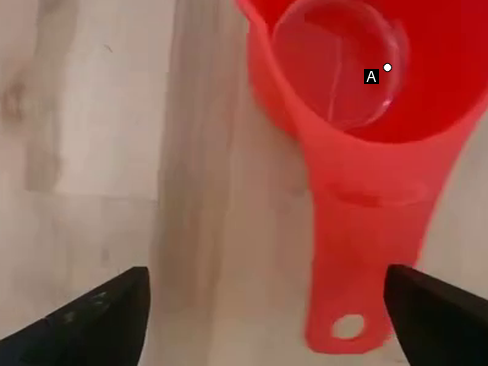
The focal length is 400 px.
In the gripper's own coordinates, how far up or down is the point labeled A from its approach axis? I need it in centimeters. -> 5.7 centimetres up
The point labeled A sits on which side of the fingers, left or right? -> Right
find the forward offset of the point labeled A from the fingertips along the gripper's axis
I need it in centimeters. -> Around 3.8 centimetres
